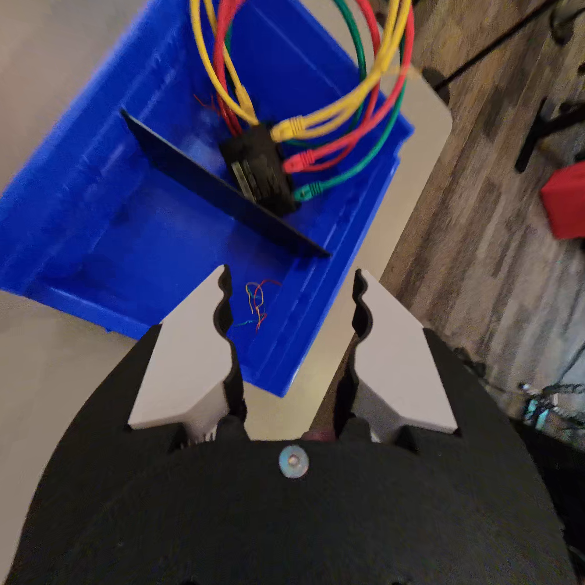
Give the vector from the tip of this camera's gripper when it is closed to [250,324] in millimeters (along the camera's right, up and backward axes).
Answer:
(-50, -52, -138)

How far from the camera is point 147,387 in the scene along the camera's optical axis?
0.068m

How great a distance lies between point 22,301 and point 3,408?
95 millimetres

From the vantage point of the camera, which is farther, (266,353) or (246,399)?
(246,399)

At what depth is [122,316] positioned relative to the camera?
0.671 ft

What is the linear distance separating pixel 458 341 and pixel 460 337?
29mm

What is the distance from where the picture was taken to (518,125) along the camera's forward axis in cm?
159.5

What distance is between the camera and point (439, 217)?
1.378 meters

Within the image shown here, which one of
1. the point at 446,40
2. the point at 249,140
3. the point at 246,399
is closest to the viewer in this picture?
the point at 249,140

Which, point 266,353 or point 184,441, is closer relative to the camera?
point 184,441

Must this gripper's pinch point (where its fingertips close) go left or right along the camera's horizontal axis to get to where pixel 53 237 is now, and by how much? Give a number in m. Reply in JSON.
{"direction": "left", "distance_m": 0.175}

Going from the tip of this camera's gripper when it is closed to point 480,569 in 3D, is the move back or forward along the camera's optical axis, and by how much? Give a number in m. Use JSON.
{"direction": "back", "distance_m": 0.115}

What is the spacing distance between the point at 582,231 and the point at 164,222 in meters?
2.509

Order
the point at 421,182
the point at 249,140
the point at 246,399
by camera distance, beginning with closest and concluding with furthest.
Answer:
the point at 249,140 < the point at 246,399 < the point at 421,182

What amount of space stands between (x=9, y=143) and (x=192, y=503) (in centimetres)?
32.3

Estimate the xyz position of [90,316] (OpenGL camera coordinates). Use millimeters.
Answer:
(-161, -19, -195)

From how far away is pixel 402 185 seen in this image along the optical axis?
1.186ft

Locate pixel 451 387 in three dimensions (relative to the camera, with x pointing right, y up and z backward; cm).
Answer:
(4.5, -2.7, -6.9)

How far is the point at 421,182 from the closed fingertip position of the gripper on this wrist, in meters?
0.333

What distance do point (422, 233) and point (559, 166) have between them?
1449mm

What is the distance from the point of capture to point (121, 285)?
0.792 feet

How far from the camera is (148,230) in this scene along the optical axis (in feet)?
0.812

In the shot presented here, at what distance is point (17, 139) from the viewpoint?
0.691ft

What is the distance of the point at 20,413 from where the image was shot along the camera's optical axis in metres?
0.220

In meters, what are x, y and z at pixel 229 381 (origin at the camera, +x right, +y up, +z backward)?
(-0.018, -0.025, -0.070)

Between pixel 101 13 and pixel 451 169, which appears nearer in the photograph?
pixel 101 13

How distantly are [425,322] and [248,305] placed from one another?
4.476 feet
